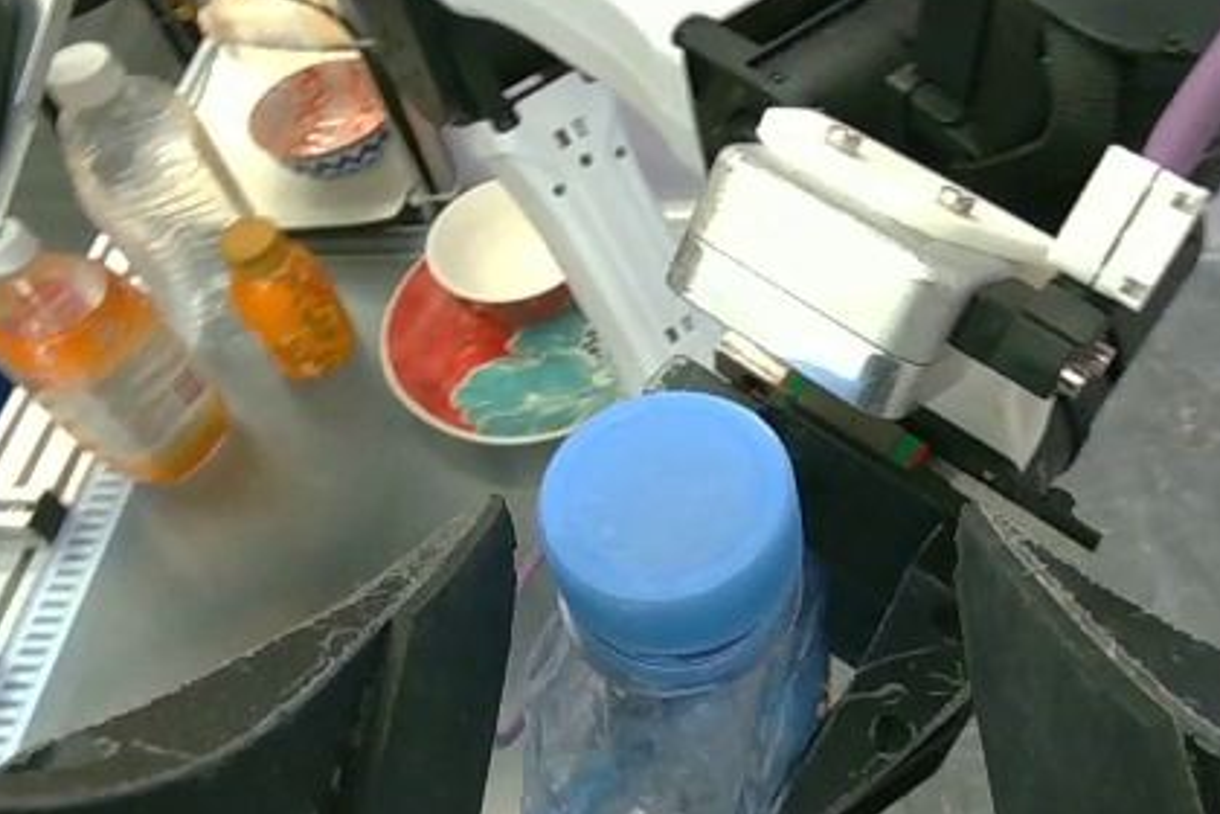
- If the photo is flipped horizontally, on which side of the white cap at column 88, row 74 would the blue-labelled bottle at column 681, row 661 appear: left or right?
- left
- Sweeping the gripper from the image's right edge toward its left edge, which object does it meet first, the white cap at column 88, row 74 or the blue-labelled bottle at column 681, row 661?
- the blue-labelled bottle
